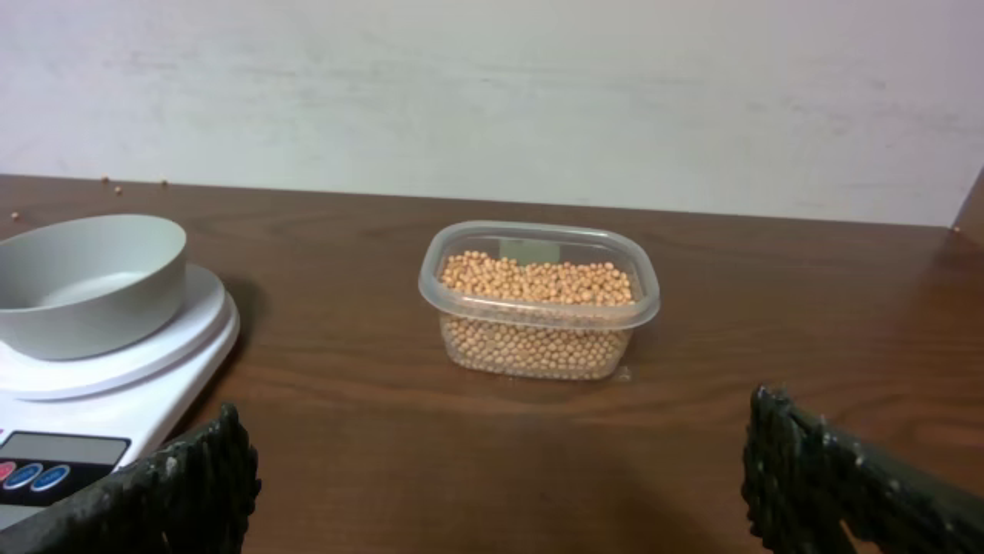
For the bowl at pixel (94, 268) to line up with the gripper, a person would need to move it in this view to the right.
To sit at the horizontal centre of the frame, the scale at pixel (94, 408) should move right.
